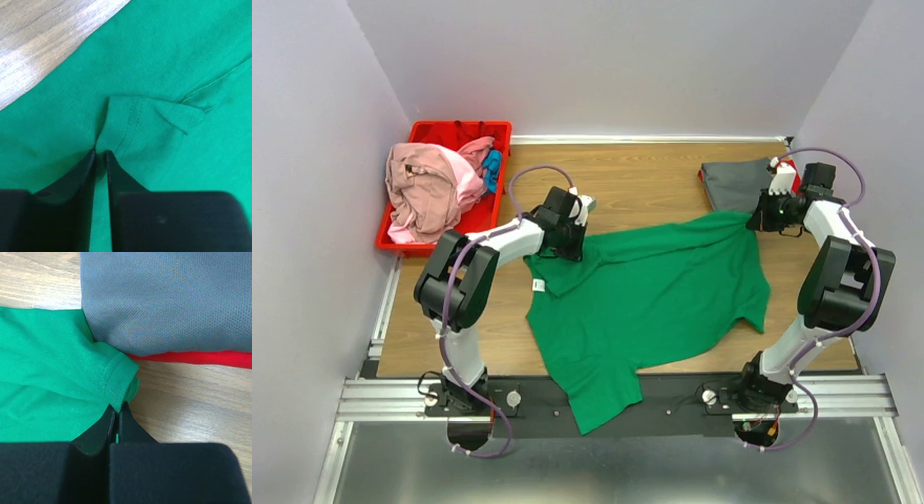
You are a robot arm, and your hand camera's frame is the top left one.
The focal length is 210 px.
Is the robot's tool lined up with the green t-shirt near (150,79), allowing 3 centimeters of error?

no

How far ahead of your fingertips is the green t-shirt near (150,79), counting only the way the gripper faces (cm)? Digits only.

4.0

